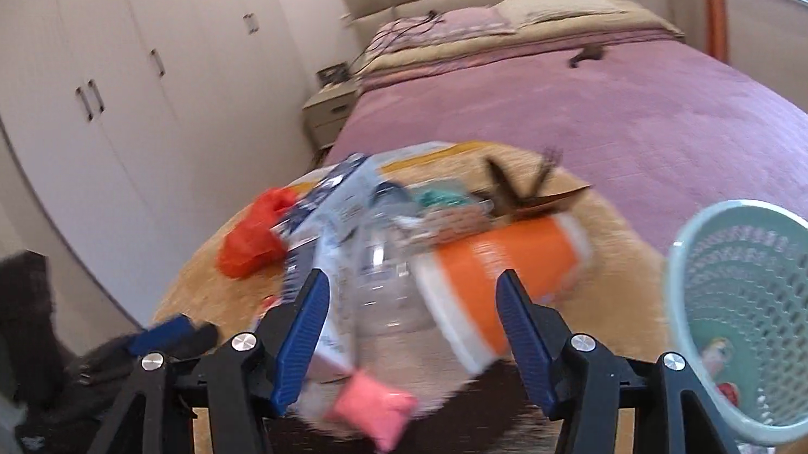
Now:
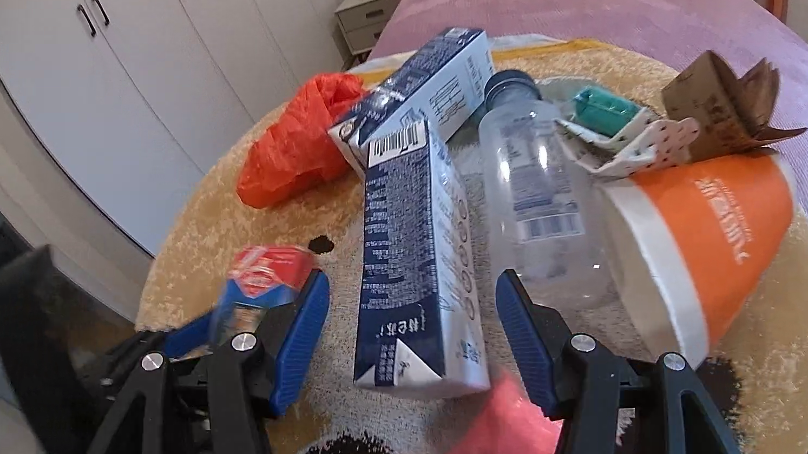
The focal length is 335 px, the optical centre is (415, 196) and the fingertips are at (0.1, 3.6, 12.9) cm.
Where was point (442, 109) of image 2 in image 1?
[344, 211]
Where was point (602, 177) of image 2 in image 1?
[414, 248]
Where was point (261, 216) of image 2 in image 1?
[233, 284]
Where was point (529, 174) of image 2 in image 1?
[372, 250]
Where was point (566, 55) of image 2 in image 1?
[446, 159]
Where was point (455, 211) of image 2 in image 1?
[339, 273]
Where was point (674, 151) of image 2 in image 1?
[474, 226]
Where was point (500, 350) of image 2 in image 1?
[367, 353]
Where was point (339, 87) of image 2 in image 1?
[281, 198]
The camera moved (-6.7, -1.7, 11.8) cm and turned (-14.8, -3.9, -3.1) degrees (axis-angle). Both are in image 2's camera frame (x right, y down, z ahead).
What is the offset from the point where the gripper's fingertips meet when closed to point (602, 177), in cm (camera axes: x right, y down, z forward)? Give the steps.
In image 1: (414, 248)
Lens distortion: too large to triangulate
Depth by eye ≈ 12.7 cm
Right of the camera ≈ 8.0 cm
Down from the camera ≈ -0.8 cm
From the fingertips = (right, down, depth) - fingertips = (8.0, -0.8, 12.7) - (0.1, 3.6, 12.9) = (7.9, -4.4, -0.2) cm
Between the fingers? no
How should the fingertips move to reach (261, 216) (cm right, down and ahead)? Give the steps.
In image 1: (233, 284)
Lens distortion: too large to triangulate
Depth by eye ≈ 25.1 cm
Right of the camera ≈ -12.6 cm
Down from the camera ≈ 1.6 cm
From the fingertips = (right, down, depth) - fingertips = (-12.6, 1.6, 25.1) - (0.1, 3.6, 12.9) = (-12.7, -2.0, 12.2) cm
Between the fingers? no
